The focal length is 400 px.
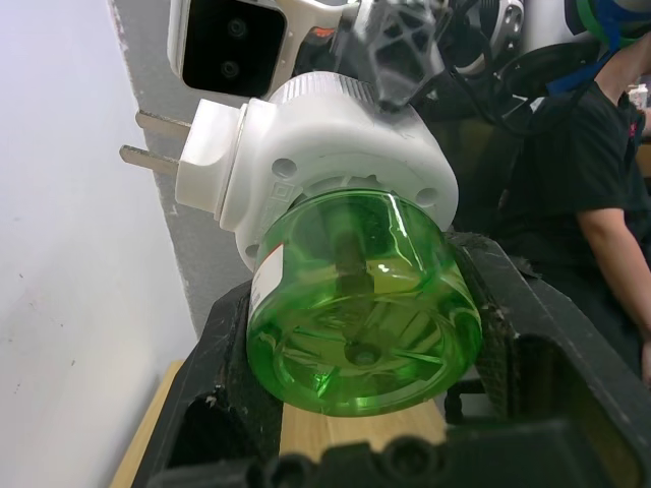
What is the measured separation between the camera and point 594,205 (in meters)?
0.86

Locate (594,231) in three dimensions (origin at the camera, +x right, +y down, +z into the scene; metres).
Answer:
(0.582, -0.026, 0.862)

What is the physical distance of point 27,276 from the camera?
1.039 feet

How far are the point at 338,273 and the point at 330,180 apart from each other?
0.03 m

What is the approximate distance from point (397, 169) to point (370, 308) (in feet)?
0.12

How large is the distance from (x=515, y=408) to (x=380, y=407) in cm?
2.9

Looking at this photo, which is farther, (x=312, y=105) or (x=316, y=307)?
(x=312, y=105)

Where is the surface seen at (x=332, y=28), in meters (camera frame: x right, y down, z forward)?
(0.002, -0.083, 0.155)

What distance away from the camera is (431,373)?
80 millimetres

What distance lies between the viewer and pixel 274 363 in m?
0.07

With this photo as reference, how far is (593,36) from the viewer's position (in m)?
0.25

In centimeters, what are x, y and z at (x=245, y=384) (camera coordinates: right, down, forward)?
(-1.4, 2.5, 7.0)

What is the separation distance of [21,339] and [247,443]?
324mm

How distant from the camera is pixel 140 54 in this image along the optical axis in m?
0.55

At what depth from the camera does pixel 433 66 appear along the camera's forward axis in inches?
3.66

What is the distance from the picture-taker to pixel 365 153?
0.09 metres

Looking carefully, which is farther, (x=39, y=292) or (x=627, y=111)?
(x=627, y=111)

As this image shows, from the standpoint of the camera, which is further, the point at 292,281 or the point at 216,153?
the point at 216,153

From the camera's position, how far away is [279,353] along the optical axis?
73mm

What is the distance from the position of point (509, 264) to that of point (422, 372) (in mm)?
27

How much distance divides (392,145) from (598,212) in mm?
959

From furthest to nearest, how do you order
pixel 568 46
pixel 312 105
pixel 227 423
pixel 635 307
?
pixel 635 307 → pixel 568 46 → pixel 312 105 → pixel 227 423

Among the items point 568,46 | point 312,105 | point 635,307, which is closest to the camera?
point 312,105
